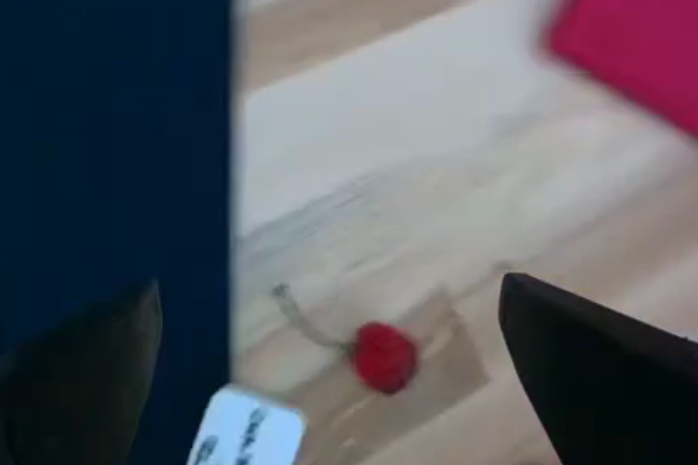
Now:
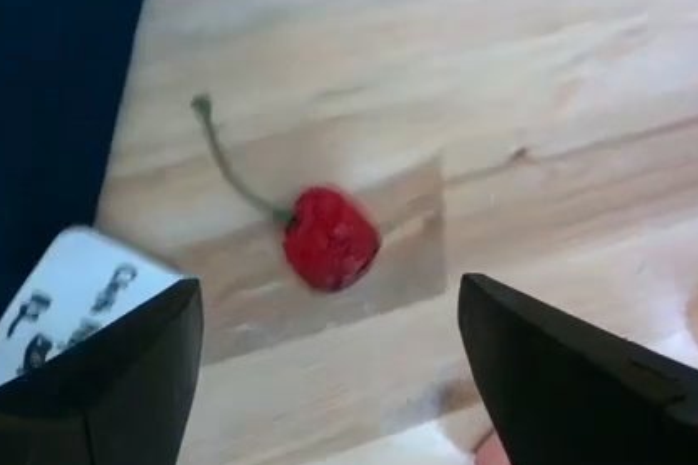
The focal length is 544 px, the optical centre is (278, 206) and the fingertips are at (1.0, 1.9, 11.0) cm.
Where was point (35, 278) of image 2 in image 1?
[202, 433]
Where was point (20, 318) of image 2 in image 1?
[198, 462]
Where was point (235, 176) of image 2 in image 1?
[311, 332]
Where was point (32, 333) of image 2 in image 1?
out of view
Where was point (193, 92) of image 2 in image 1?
[271, 286]
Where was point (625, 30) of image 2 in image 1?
[536, 168]
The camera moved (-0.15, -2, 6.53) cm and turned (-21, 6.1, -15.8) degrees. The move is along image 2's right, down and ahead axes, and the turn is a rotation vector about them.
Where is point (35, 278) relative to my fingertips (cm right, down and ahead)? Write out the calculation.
In image 1: (202, 433)
Lens distortion: small
With the camera's turn undone = (202, 433) rotated by (21, -6.1, 15.8) degrees = (119, 192)
Parallax in y = 192 - 278 = -86 px
Pixels from centre = 192 - 206 = -14 px
Depth = (focal length · move down - pixels from centre · move ahead) / parallax = (544 · (-2) - (-14) · 6.53) / (-86) = (-1088 - (-91.42)) / (-86) = -996.58 / (-86) = 11.6 cm
Right of the camera = (x - centre x) · depth / focal length = (35 - 278) · 11.6 / 544 = -5.2 cm
Down from the camera = (y - centre y) · depth / focal length = (278 - 206) · 11.6 / 544 = 1.5 cm
Offset = (right, down, depth) - fingertips = (-5.2, 1.5, 11.6) - (1.0, 1.9, 11.0) = (-6.2, -0.4, 0.6) cm
Is that point where the fingertips would close? no
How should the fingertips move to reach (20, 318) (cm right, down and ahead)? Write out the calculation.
In image 1: (198, 462)
Lens distortion: small
With the camera's turn undone = (198, 462) rotated by (21, -6.1, 15.8) degrees = (111, 215)
Parallax in y = 215 - 318 = -103 px
Pixels from centre = 215 - 206 = 9 px
Depth = (focal length · move down - pixels from centre · move ahead) / parallax = (544 · (-2) - 9 · 6.53) / (-103) = (-1088 - 58.77) / (-103) = -1146.77 / (-103) = 11.1 cm
Right of the camera = (x - centre x) · depth / focal length = (20 - 278) · 11.1 / 544 = -5.3 cm
Down from the camera = (y - centre y) · depth / focal length = (318 - 206) · 11.1 / 544 = 2.3 cm
Offset = (right, down, depth) - fingertips = (-5.3, 2.3, 11.1) - (1.0, 1.9, 11.0) = (-6.3, 0.4, 0.1) cm
Is that point where the fingertips would close? no
